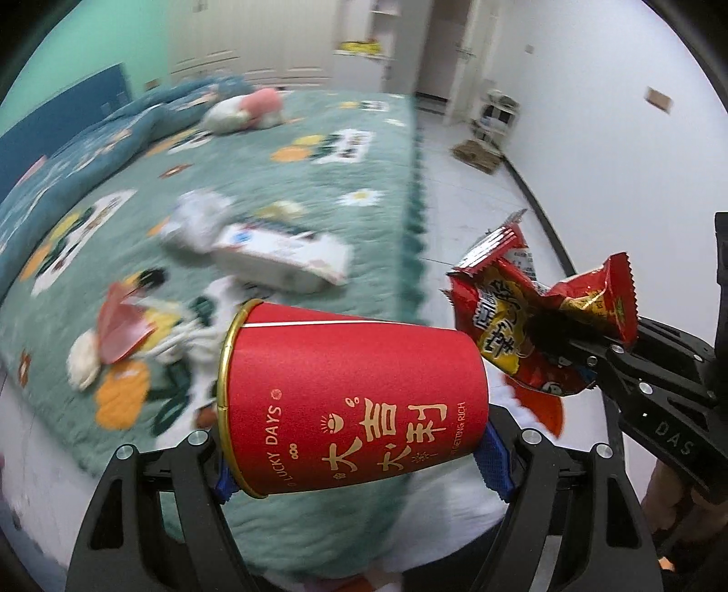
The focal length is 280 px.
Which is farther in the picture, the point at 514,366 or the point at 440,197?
the point at 440,197

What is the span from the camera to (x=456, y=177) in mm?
1709

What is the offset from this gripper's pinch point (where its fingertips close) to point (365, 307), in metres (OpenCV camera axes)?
(0.003, -0.041, 0.151)

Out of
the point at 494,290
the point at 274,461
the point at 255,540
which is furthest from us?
the point at 255,540

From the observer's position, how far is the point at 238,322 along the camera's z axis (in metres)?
0.077

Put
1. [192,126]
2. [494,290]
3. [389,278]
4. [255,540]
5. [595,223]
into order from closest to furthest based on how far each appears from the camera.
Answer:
[494,290], [255,540], [389,278], [192,126], [595,223]

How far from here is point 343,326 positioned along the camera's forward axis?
0.084m

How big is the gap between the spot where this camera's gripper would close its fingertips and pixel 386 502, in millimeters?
132

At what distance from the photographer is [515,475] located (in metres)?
0.058

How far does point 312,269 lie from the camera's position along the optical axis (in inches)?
10.48

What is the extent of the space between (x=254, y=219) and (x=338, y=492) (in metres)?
0.283

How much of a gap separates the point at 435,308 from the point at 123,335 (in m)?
0.936

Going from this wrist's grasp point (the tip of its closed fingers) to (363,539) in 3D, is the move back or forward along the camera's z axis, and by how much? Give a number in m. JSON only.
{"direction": "forward", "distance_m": 0.039}

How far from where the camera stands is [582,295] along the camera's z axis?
0.314ft

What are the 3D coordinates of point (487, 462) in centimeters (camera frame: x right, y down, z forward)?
(4.0, 4.8, 7.4)

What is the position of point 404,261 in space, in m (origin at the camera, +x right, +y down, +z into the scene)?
(0.050, -0.062, 0.333)

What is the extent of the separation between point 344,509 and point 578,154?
1930mm

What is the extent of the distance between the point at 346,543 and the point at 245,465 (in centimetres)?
17.5

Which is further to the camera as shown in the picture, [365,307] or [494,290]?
[365,307]

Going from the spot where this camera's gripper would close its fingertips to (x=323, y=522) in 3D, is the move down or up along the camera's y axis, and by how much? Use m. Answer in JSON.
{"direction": "down", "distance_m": 0.129}

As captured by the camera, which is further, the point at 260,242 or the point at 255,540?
the point at 260,242

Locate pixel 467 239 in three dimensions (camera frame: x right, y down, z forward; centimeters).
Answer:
(51.9, -36.3, 128.2)

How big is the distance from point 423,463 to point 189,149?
3.040 feet

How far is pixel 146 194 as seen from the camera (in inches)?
17.74

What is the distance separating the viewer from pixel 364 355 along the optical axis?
7.5 centimetres

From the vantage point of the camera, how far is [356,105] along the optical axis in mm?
896
